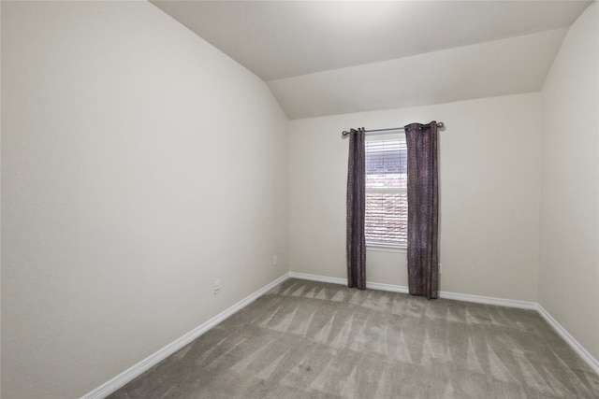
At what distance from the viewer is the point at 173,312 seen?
219 cm

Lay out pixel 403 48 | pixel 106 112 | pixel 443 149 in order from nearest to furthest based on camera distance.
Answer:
pixel 106 112 → pixel 403 48 → pixel 443 149

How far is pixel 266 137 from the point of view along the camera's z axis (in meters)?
3.47

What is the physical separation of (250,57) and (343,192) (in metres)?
2.03

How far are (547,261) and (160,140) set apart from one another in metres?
3.77

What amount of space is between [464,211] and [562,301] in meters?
1.16

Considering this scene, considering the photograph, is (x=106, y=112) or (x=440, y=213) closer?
(x=106, y=112)

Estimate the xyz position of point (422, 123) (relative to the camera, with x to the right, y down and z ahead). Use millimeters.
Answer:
(1517, -935, 3322)

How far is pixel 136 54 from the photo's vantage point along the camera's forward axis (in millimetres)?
1873

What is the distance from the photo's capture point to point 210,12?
209 cm

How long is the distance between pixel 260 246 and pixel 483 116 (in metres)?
3.03

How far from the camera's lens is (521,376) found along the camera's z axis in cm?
187

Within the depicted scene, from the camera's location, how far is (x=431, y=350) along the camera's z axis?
2.18 m

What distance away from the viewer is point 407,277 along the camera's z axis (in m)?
3.43

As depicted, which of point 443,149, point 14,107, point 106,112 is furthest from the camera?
point 443,149

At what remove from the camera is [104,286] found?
1.70 meters

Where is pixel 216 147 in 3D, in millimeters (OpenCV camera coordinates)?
(-808, -511, 2629)

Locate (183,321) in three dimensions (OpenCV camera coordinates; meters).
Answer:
(-0.98, 1.04, 2.28)

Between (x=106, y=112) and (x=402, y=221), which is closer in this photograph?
(x=106, y=112)

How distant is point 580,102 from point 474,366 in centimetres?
221

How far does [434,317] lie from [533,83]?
2640mm

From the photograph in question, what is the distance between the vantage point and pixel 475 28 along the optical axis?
230cm

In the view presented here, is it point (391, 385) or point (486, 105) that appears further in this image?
point (486, 105)
